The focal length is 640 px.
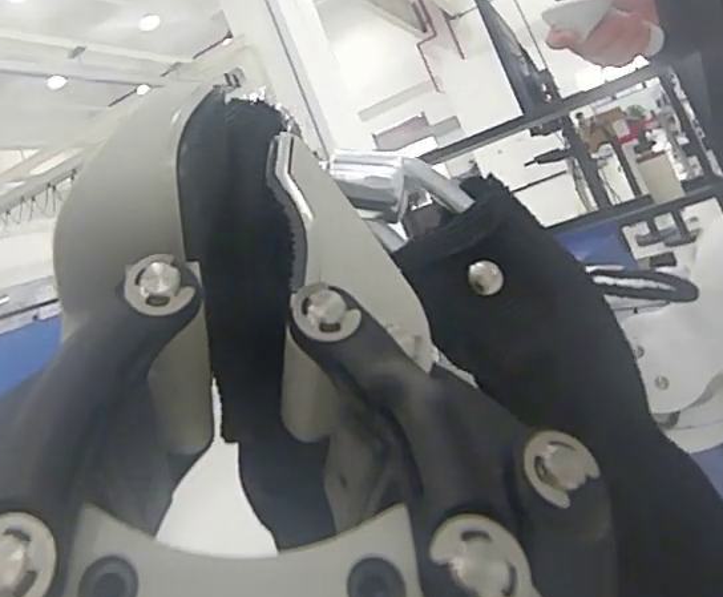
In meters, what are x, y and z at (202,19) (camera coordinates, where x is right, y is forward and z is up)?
(-1.598, 6.046, 2.839)

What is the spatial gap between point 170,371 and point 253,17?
609.5cm

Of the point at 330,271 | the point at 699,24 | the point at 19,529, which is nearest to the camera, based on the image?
the point at 19,529

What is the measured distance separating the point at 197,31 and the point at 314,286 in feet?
22.383

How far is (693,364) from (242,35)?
5970 millimetres

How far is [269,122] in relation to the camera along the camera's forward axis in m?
0.125

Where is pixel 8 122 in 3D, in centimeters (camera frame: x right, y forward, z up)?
(-326.6, 532.9, 155.5)

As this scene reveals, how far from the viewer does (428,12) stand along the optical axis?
25.071 feet

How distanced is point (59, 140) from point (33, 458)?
656.1 centimetres

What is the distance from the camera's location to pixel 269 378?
0.394 feet

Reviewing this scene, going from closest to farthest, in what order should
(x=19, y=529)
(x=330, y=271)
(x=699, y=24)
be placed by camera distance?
(x=19, y=529), (x=330, y=271), (x=699, y=24)

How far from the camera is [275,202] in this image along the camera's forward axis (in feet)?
0.396

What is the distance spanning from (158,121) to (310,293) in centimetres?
4.9

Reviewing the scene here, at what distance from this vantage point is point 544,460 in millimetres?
83

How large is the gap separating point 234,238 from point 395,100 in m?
7.500

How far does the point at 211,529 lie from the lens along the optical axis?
2784 mm

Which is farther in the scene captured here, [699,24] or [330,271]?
[699,24]

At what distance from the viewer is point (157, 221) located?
0.107 metres

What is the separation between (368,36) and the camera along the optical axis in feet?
23.799

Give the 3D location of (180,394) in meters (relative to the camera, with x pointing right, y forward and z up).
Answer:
(-0.027, 0.099, -0.015)

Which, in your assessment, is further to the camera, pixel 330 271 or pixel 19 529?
pixel 330 271

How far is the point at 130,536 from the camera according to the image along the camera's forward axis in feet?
0.230
